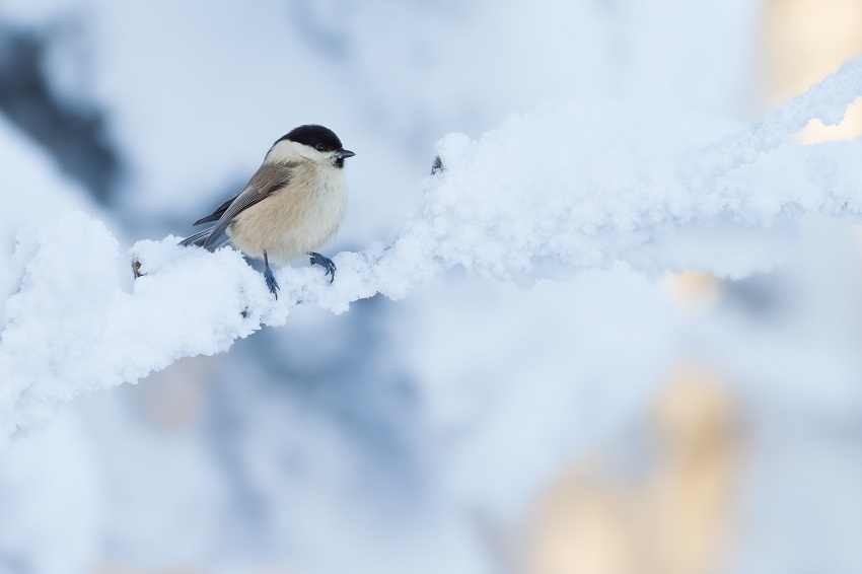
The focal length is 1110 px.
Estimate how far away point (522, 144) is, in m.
0.479
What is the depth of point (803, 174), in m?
0.447
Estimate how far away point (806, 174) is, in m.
0.447
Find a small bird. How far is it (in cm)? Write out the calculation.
Location: (285, 204)
Edges: (238, 248), (342, 147)
Size in pixels = sqrt((342 - 238)**2 + (248 - 147)**2) = 145 px
True size ~ 8.0 cm
Depth = focal length * true size / size in pixels = 1110 * 8.0 / 145 = 61.2 cm
